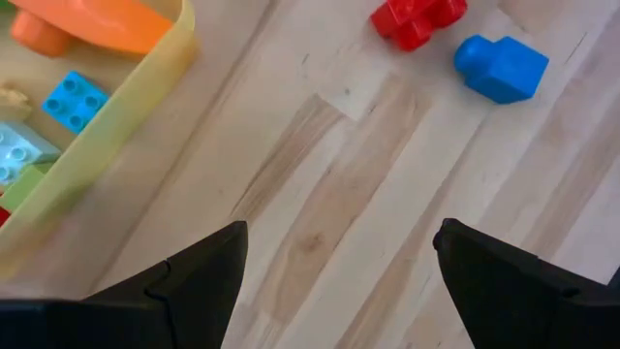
> When the orange plastic block at pixel <117, 24> is dragged toward the photo's centre, which side of it leads, left or right?
Right.
> If the green block at pixel <17, 190> tows the orange plastic block at pixel <117, 24> behind it, which way is the pair heading in the image, right or left?
Left.
> If the screen darkens row by row starting at the bottom, which of the orange plastic block at pixel <117, 24> or the green block at pixel <17, 190> goes dark first?
The green block.
